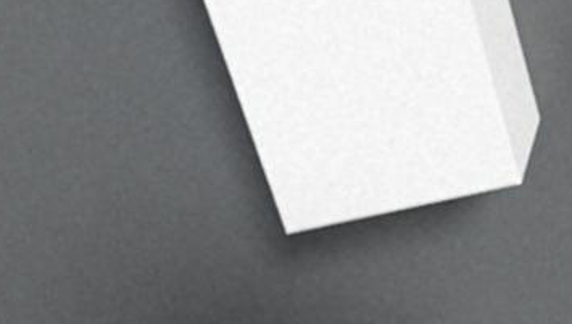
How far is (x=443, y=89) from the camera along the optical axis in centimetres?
16.7

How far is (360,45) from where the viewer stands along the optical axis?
16.9 centimetres

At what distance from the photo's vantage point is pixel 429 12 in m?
0.164

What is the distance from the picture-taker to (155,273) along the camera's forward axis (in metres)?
0.245

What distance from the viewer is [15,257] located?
0.256m

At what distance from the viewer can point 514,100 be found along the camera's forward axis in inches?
7.12

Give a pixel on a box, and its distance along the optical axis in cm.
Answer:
(356,16), 16.8 cm

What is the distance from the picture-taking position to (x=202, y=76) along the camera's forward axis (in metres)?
0.224
